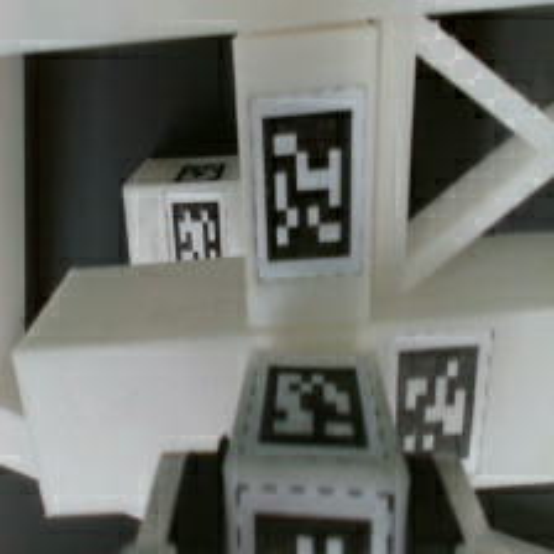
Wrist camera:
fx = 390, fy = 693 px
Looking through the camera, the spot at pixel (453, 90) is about 18.0cm away.
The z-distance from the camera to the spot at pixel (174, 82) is 18.3cm.
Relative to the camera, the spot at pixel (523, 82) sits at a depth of 17.9cm.
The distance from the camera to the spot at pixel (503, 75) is 17.8cm.
